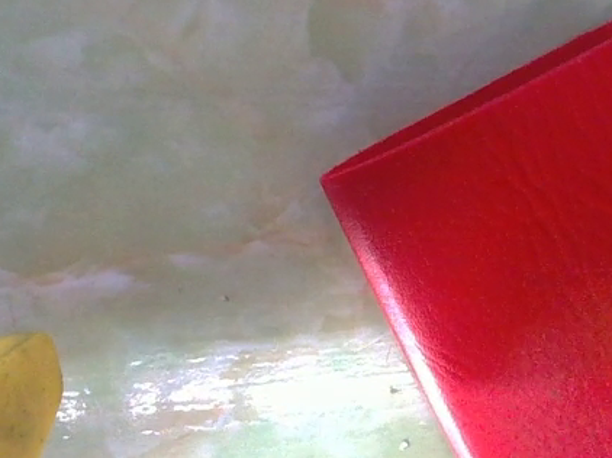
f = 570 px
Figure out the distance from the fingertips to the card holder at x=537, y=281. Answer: Around 4.6 centimeters
